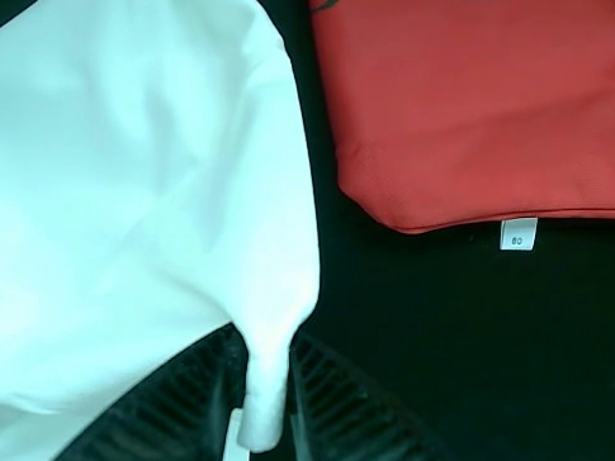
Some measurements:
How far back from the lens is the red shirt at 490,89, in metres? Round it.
0.22 metres
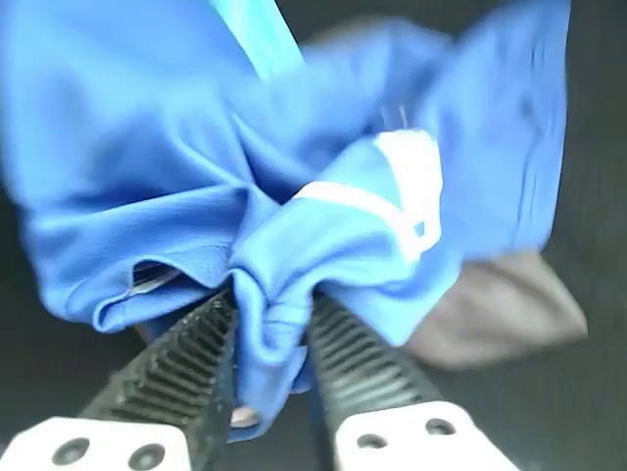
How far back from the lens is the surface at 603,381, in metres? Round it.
0.25 metres
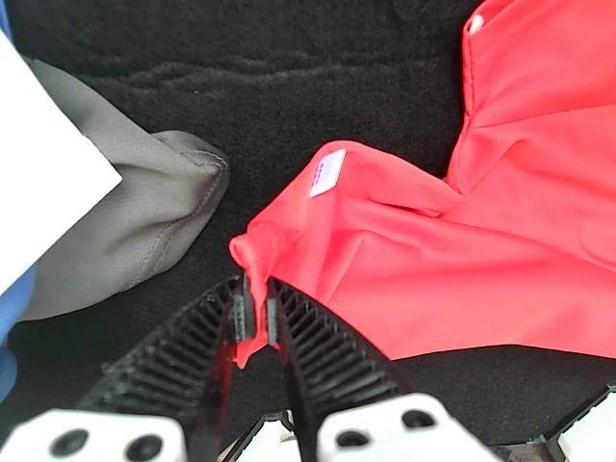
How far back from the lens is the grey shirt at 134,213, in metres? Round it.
0.20 metres
